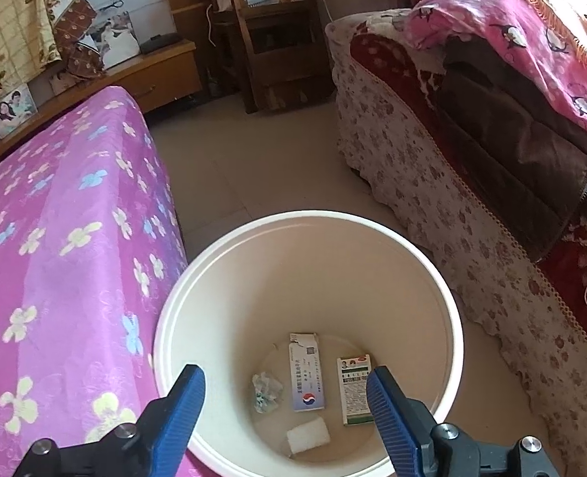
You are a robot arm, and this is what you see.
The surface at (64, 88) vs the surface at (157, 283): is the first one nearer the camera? No.
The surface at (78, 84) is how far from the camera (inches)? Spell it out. Forty-six inches.
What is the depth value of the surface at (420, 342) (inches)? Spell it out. Eleven inches.
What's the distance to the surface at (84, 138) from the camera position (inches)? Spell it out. Sixteen inches.
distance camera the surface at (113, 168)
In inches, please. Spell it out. Thirteen inches.
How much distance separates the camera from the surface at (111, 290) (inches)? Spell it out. Eight inches.
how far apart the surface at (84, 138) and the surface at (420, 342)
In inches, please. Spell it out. Twenty-two inches.
